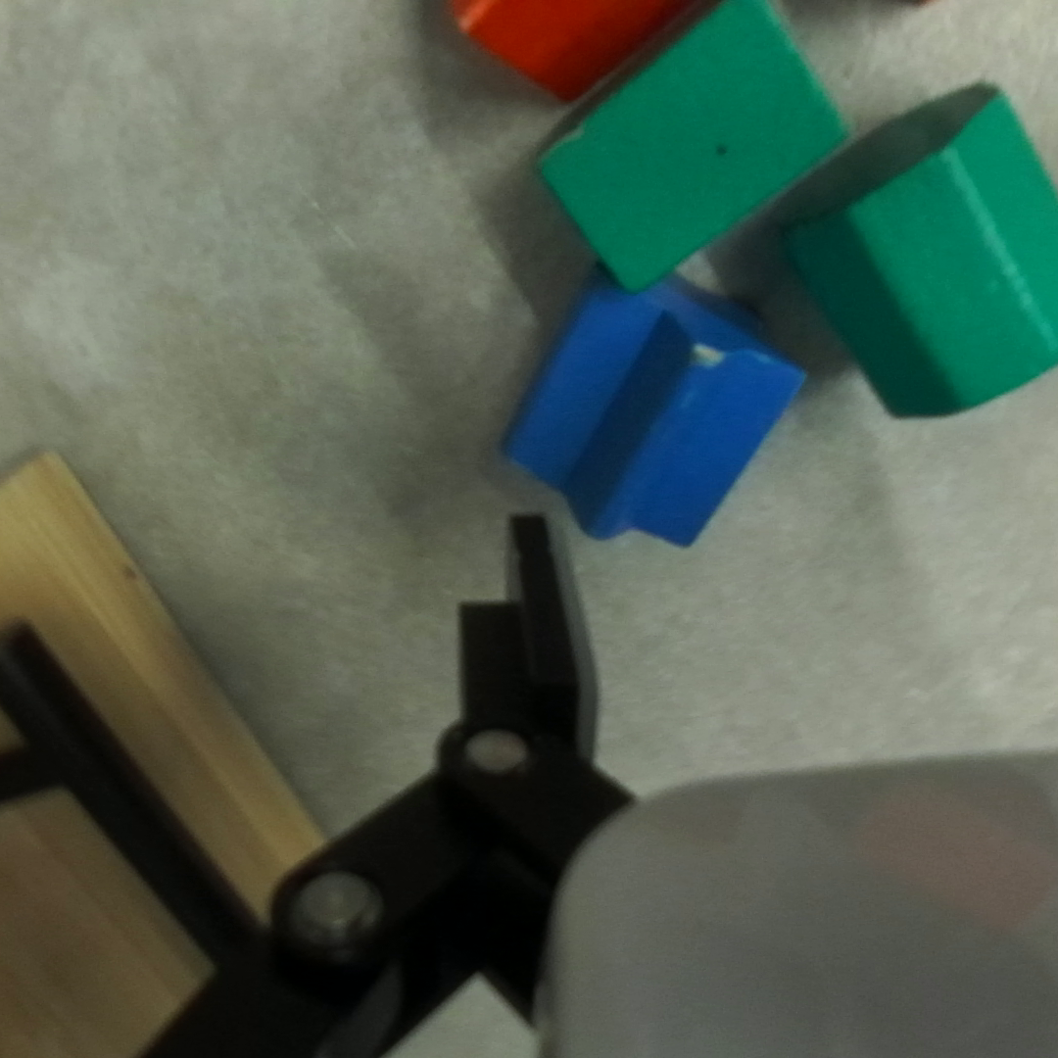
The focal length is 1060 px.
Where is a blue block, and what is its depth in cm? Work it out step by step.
Location: (657, 421)
Edges: (573, 512), (721, 299)
Apparent size = sqrt((721 - 573)**2 + (512 - 299)**2) = 259 px
Physical size ~ 4.7 cm
Depth = focal length * physical size / apparent size = 1060 * 4.7 / 259 = 19.2 cm
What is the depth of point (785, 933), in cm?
7.0
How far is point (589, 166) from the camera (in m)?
0.17
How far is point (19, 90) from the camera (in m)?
0.21
